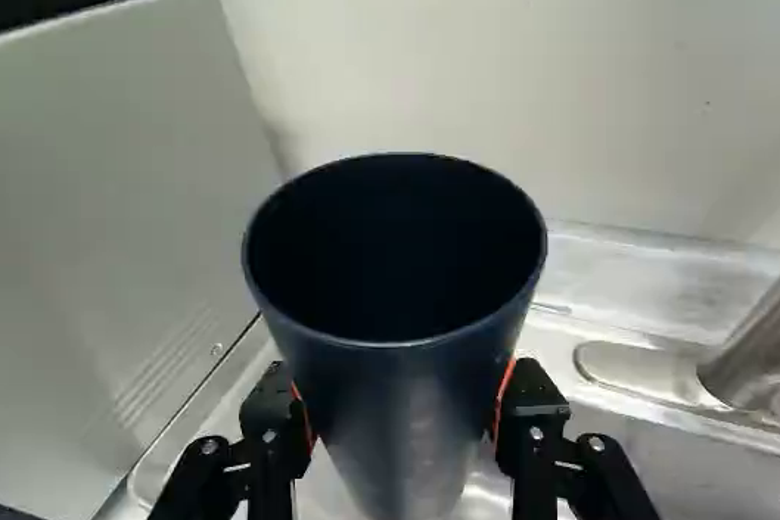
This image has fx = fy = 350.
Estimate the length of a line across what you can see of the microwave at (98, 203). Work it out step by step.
True span ≈ 36.2 cm
Endpoints: (98, 9), (98, 508)
Span in pixels = 508 − 9 = 499 px
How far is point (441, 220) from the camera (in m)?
0.123
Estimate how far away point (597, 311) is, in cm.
41.0
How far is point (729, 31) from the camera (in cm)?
24.4
